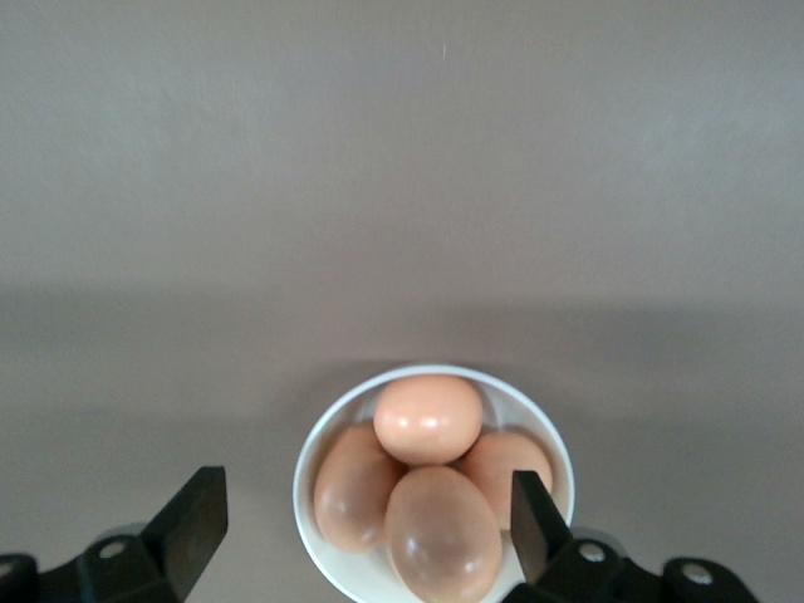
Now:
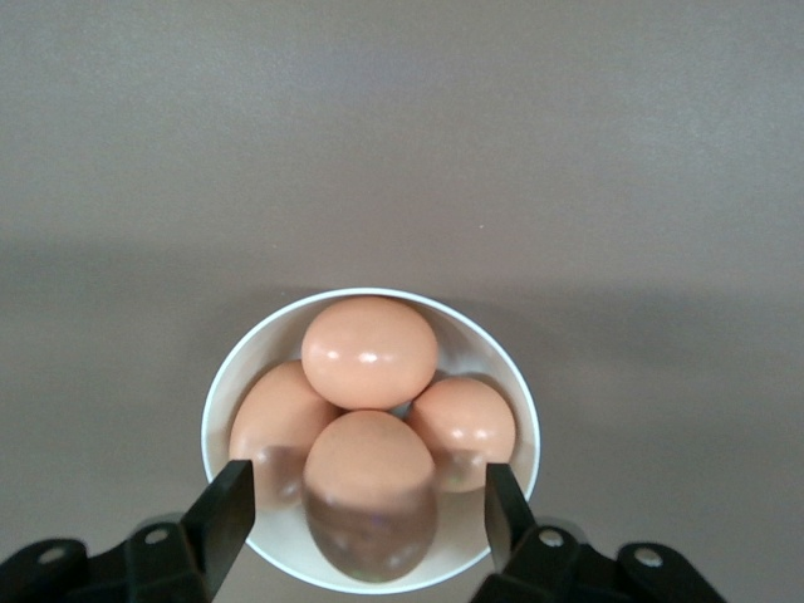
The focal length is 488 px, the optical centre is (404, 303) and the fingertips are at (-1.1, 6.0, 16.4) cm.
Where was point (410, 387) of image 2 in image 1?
[463, 443]
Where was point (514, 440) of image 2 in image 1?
[552, 482]
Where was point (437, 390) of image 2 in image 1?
[485, 443]
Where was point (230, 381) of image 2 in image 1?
[313, 446]
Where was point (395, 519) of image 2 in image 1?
[465, 556]
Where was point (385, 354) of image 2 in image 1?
[442, 419]
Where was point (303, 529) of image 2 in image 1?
[384, 568]
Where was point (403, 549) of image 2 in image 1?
[475, 581]
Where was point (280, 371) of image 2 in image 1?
[353, 433]
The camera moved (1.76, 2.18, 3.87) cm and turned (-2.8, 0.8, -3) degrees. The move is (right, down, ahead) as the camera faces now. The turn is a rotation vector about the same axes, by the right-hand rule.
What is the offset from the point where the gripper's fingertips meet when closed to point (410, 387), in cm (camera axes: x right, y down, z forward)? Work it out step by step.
Match in image 1: (463, 443)
Lens distortion: small
With the camera's turn undone = (463, 443) rotated by (2.8, -0.8, 3) degrees = (449, 420)
Shift in x = 449 − 410 = 39 px
Pixels from centre = 449 − 404 = 45 px
Depth = (focal length × move right − pixels from centre × move ahead) ÷ shift = (488 × 1.76 − 45 × 3.87) ÷ 39 = (858.88 − 174.15) ÷ 39 = 684.73 ÷ 39 = 17.6 cm
Right of the camera = (x − centre x) × depth ÷ focal length = (410 − 404) × 17.6 ÷ 488 = 0.2 cm
Down from the camera = (y − centre y) × depth ÷ focal length = (387 − 303) × 17.6 ÷ 488 = 3.0 cm
Offset = (right, down, depth) − fingertips = (0.2, 3.0, 17.6) − (-1.1, 6.0, 16.4) = (1.3, -3.0, 1.2) cm
Between the fingers? no
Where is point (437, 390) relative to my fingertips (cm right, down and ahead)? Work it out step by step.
Match in image 1: (485, 443)
Lens distortion: small
With the camera's turn undone = (485, 443) rotated by (2.8, -0.8, 3) degrees = (470, 421)
Shift in x = 470 − 437 = 33 px
Pixels from centre = 470 − 404 = 66 px
Depth = (focal length × move right − pixels from centre × move ahead) ÷ shift = (488 × 1.76 − 66 × 3.87) ÷ 33 = (858.88 − 255.42) ÷ 33 = 603.46 ÷ 33 = 18.3 cm
Right of the camera = (x − centre x) × depth ÷ focal length = (437 − 404) × 18.3 ÷ 488 = 1.2 cm
Down from the camera = (y − centre y) × depth ÷ focal length = (390 − 303) × 18.3 ÷ 488 = 3.3 cm
Offset = (right, down, depth) − fingertips = (1.2, 3.3, 18.3) − (-1.1, 6.0, 16.4) = (2.3, -2.7, 1.9) cm
Between the fingers? no
